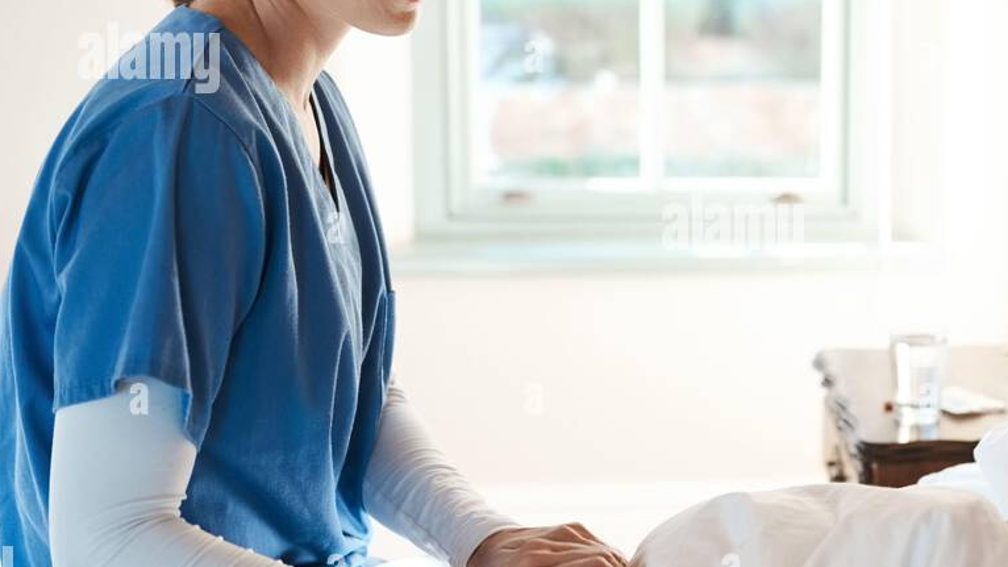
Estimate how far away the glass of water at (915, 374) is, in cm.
232.2
